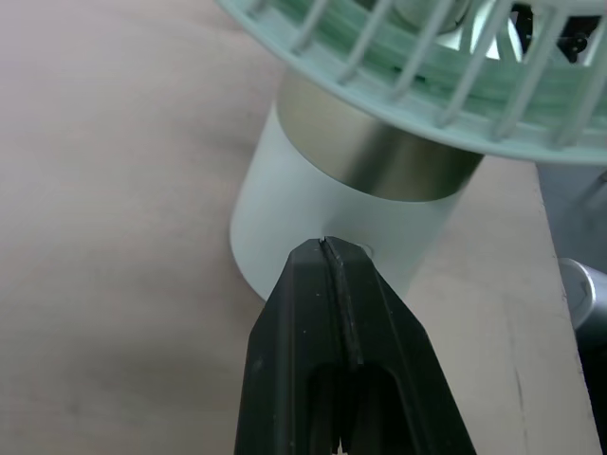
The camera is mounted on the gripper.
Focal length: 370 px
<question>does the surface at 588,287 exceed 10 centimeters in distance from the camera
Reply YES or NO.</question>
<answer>YES</answer>
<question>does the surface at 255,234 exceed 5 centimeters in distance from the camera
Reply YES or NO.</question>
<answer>YES</answer>
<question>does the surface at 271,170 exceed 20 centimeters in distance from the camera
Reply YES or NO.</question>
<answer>NO</answer>
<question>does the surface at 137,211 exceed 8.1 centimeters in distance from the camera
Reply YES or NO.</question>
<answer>YES</answer>
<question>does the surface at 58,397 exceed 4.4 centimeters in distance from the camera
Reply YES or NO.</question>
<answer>YES</answer>
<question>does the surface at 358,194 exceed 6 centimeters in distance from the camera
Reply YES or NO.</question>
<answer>YES</answer>
